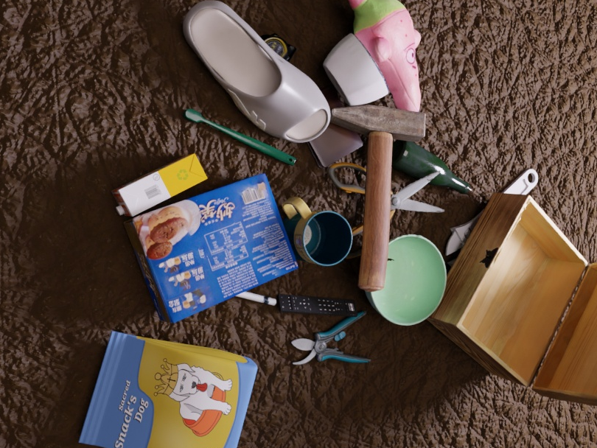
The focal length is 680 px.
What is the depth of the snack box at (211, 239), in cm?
98.1
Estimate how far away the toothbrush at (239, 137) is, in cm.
104.1
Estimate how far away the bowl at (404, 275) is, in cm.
114.6
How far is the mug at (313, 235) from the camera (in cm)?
104.7
